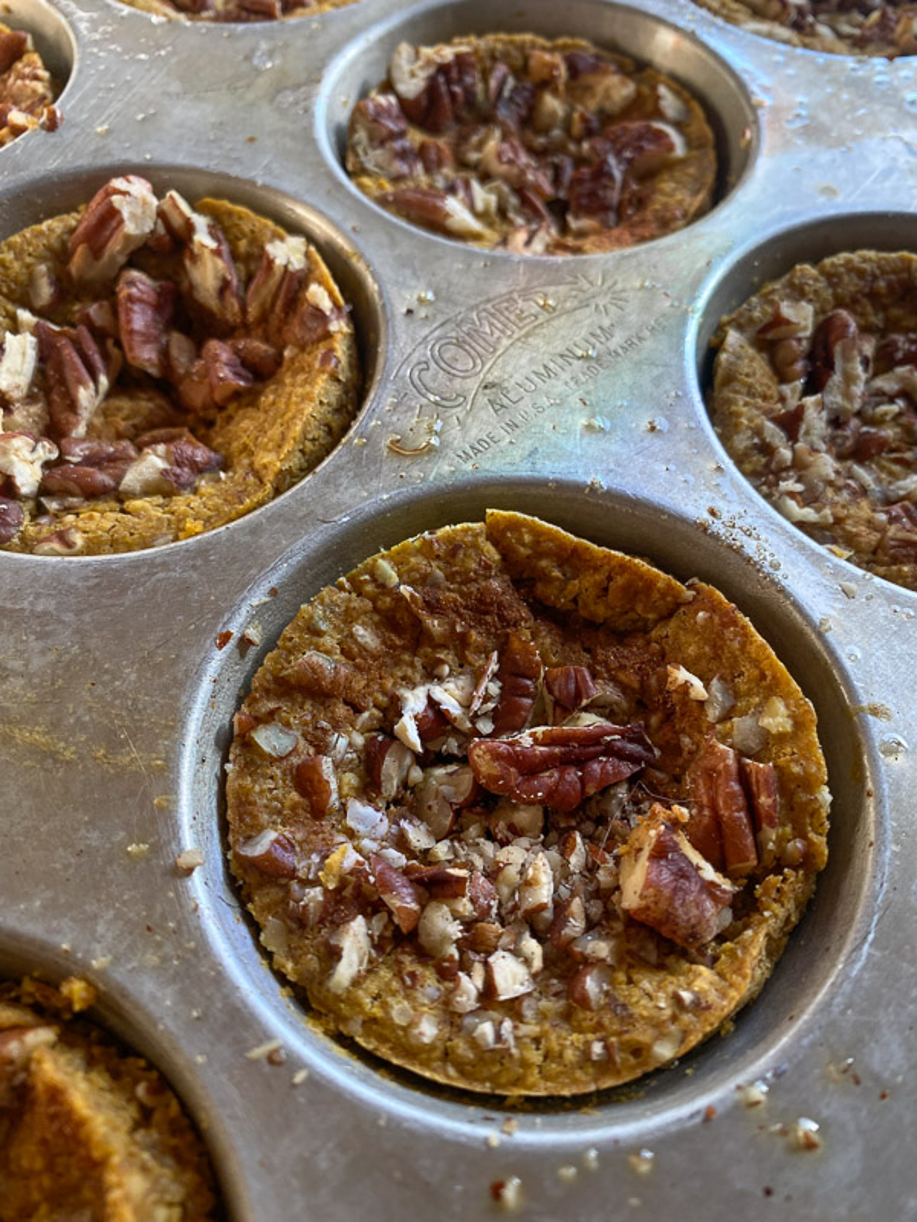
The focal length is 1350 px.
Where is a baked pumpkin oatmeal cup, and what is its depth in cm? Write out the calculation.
Position in the image: (524, 810)
Opposite edges: (236, 737), (813, 883)
Size in pixels = √((813 − 236)² + (883 − 737)²) = 595 px
Physical size ≈ 6.0 cm
Depth = focal length × physical size ÷ size in pixels = 1350 × 6.0 ÷ 595 = 13.6 cm
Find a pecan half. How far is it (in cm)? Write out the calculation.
Position in the image: (560, 762)
Opposite edges: (474, 772), (654, 752)
Size in pixels = √((654 − 474)² + (772 − 752)²) = 181 px
Physical size ≈ 1.9 cm
Depth = focal length × physical size ÷ size in pixels = 1350 × 1.9 ÷ 181 = 14.2 cm
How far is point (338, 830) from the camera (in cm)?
13.6
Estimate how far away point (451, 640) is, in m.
0.148
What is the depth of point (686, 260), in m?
0.176
